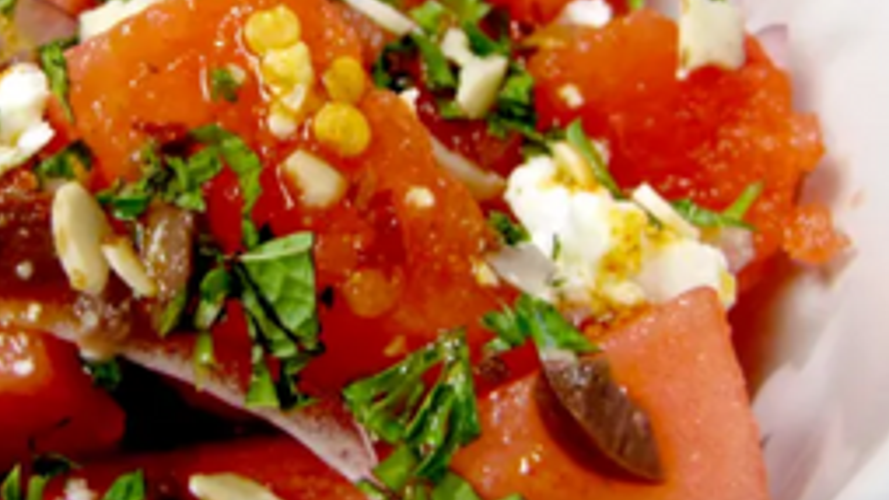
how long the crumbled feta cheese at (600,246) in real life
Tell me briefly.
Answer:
Estimated 0.9 inches.
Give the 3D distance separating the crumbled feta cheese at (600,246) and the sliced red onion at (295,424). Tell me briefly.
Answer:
1.4 inches or so.
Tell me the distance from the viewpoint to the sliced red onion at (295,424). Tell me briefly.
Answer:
6.7 inches.
